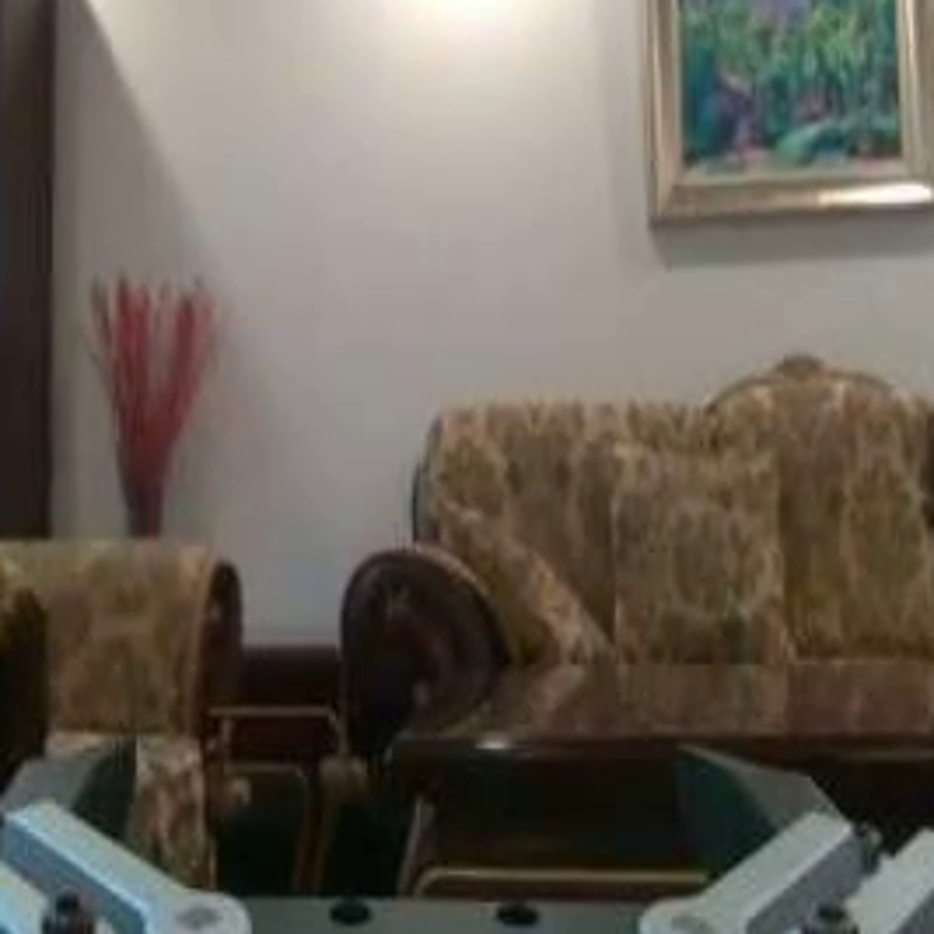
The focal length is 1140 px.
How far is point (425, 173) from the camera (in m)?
3.391
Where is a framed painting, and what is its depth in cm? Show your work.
Location: (799, 106)
Endpoints: (650, 72), (933, 61)
Size in pixels = √((933 - 650)² + (72 - 61)²) = 283 px
Physical size ≈ 78.3 cm
Depth = focal length · physical size / size in pixels = 1140 · 78.3 / 283 = 315.4 cm
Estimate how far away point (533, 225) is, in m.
3.332
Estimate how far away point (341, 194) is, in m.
3.421
